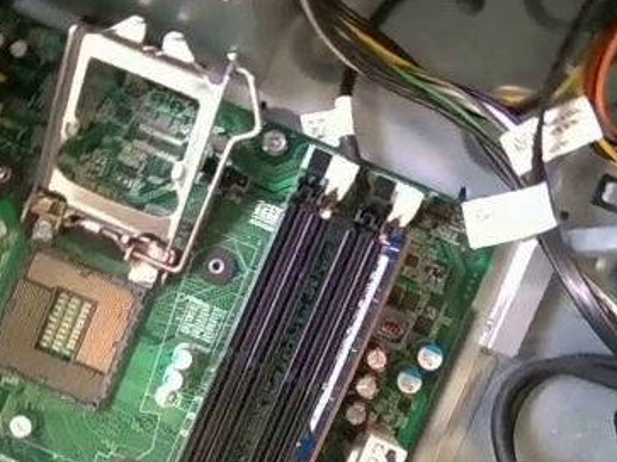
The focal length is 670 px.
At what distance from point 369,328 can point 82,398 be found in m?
0.10

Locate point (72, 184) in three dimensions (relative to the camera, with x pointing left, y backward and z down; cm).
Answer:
(7.3, -20.6, -1.4)

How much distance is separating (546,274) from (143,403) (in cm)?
13.9

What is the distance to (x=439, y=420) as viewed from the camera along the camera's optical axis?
22.9cm

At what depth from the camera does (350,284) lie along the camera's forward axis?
21.2 centimetres

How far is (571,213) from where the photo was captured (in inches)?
8.92

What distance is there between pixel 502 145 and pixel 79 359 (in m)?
0.14

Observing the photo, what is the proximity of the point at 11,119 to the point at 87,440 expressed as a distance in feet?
0.35

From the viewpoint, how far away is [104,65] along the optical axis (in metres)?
0.21

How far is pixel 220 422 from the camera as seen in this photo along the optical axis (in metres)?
0.21

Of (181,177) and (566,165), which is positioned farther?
(566,165)

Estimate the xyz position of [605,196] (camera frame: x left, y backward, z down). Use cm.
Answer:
(-9.7, -22.7, -1.1)

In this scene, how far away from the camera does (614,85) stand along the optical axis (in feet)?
0.68

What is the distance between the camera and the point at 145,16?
189mm

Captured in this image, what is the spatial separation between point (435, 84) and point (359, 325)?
8.1 cm

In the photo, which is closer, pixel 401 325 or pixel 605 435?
pixel 401 325

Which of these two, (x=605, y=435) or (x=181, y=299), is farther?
(x=605, y=435)

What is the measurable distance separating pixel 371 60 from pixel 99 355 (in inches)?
4.97

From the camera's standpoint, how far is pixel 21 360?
20.9 centimetres

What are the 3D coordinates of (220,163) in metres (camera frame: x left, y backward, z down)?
(0.026, -0.199, -0.020)

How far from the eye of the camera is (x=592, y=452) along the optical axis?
236mm
